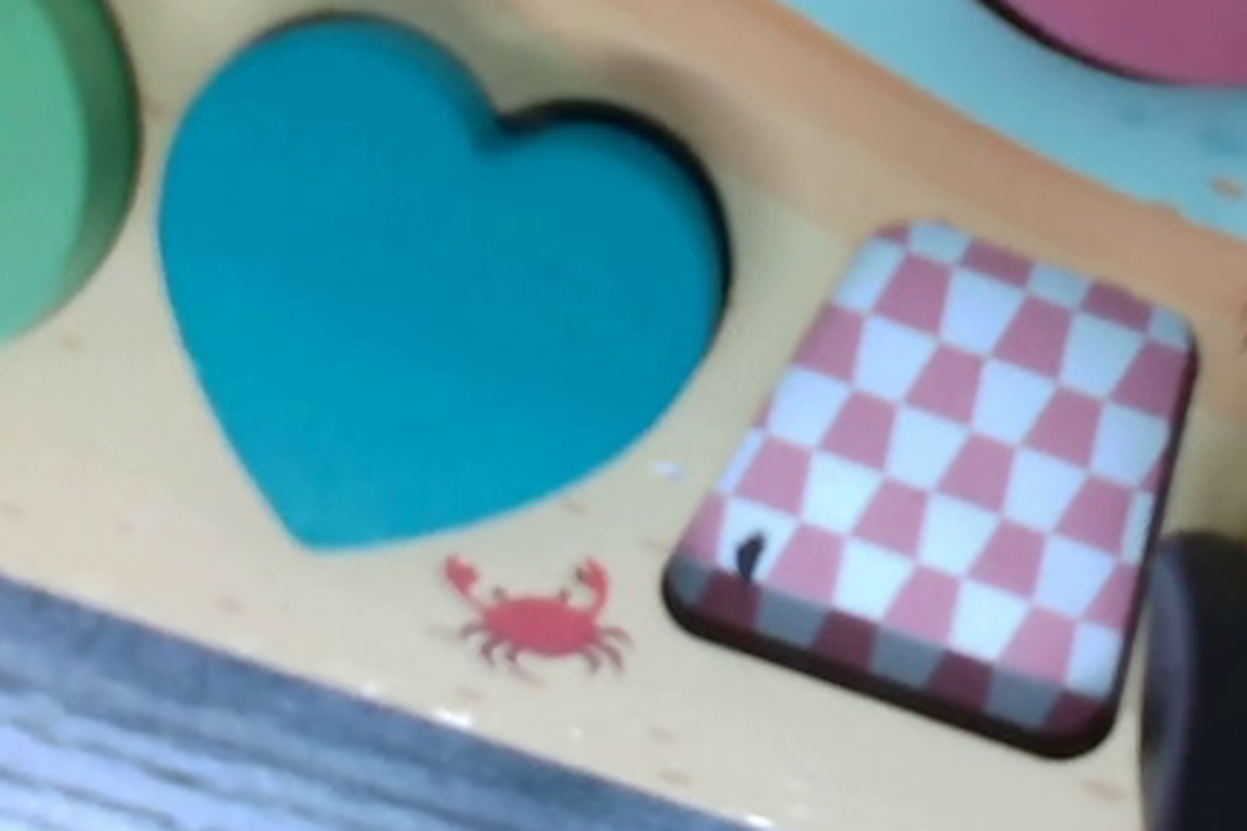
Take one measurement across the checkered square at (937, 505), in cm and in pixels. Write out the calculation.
Physical span ~ 3.3 cm
Opposite edges: (875, 677), (1026, 262)
Span in the image = sqrt((1026 - 875)**2 + (677 - 262)**2) = 442 px
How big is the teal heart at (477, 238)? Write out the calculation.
Physical span ~ 3.3 cm
Opposite edges: (191, 353), (686, 155)
Span in the image = sqrt((686 - 191)**2 + (353 - 155)**2) = 533 px
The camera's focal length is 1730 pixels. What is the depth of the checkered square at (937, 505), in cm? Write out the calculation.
Depth = focal length * physical span / span in the image = 1730 * 3.3 / 442 = 12.9 cm
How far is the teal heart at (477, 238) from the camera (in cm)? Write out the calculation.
Depth = focal length * physical span / span in the image = 1730 * 3.3 / 533 = 10.7 cm
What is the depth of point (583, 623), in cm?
12.1
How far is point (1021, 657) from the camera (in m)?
0.124
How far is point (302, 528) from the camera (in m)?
0.113
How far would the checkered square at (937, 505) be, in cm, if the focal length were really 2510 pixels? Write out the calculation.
Depth = focal length * physical span / span in the image = 2510 * 3.3 / 442 = 18.7 cm
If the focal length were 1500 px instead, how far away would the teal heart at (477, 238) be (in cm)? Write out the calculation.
Depth = focal length * physical span / span in the image = 1500 * 3.3 / 533 = 9.3 cm
